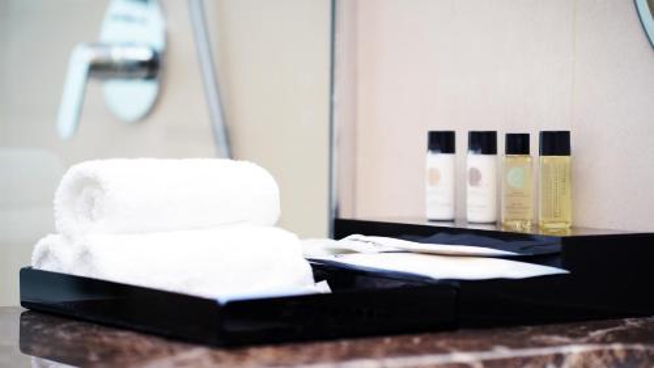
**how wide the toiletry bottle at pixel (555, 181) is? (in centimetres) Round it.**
My estimate is 3 cm.

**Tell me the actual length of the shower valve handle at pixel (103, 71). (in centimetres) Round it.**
14 cm or so.

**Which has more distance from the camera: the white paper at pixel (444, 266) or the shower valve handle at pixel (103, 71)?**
The shower valve handle.

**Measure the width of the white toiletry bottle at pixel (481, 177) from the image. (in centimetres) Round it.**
It measures about 3 cm.

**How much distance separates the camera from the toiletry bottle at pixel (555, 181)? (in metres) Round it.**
Roughly 1.60 m.

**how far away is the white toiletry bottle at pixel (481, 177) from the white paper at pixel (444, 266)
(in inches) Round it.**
My estimate is 12 in.

